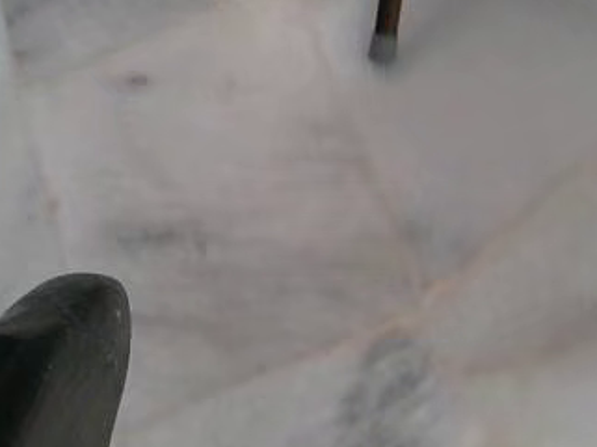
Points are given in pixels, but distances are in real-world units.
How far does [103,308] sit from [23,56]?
31.91 inches

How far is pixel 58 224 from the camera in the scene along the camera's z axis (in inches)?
29.93

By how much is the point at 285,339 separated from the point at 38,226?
0.289 metres

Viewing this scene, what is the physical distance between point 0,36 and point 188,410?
1.562 ft

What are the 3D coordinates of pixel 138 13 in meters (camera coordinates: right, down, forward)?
(-0.172, -0.224, 0.806)

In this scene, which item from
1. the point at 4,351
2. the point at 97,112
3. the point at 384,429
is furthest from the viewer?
the point at 97,112

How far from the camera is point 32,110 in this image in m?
0.805

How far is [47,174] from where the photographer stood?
77.9 centimetres

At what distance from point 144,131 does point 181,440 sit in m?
0.309

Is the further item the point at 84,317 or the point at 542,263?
the point at 542,263

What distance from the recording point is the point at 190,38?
2.577ft

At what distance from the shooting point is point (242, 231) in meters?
0.714

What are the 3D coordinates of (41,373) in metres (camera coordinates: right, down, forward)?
(-0.024, 0.014, 0.069)

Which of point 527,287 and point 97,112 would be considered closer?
point 527,287

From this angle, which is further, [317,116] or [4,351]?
[317,116]

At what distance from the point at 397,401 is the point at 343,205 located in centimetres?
18.3

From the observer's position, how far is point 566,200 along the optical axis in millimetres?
671

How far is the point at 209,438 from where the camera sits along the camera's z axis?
0.668m

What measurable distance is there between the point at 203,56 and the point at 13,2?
0.817ft

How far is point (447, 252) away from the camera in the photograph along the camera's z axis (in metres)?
0.670

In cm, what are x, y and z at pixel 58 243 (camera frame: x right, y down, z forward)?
(-24.4, 2.0, 75.4)

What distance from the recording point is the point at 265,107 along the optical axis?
29.49 inches

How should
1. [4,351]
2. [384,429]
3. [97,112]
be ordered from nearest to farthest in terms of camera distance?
[4,351]
[384,429]
[97,112]
